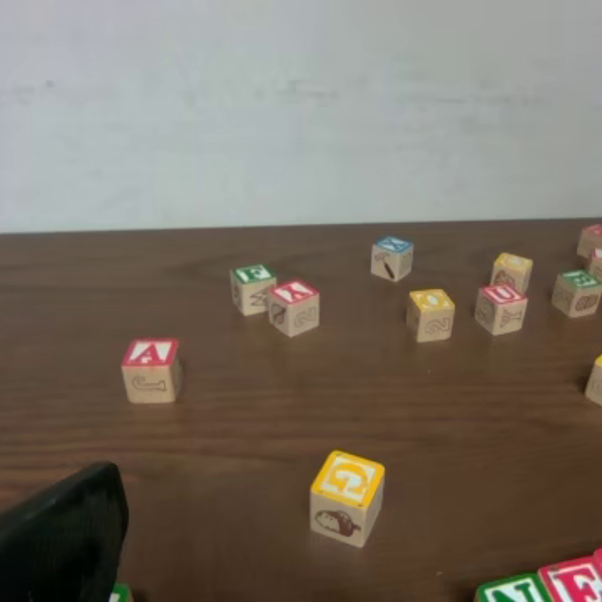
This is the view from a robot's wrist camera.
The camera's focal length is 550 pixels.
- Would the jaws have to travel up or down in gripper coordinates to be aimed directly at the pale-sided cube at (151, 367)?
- You'd move down.
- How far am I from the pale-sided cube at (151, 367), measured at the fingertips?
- It's 281 millimeters.
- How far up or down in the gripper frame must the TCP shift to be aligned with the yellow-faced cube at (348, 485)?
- It's 127 millimeters down.
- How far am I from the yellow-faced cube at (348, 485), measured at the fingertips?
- It's 183 millimeters.
